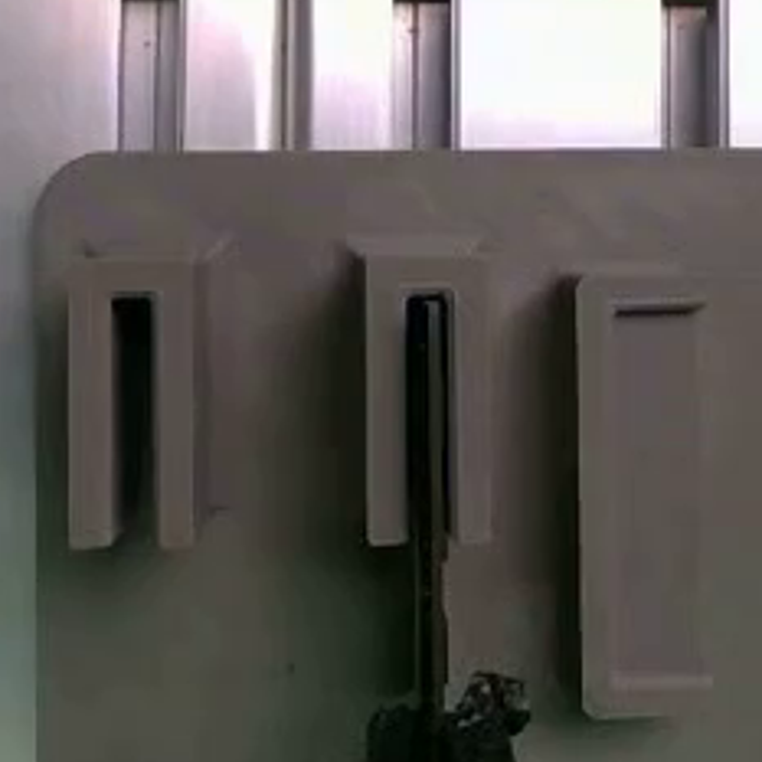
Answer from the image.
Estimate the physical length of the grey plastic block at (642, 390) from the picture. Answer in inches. 2.3in
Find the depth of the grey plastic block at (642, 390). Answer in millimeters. 174mm
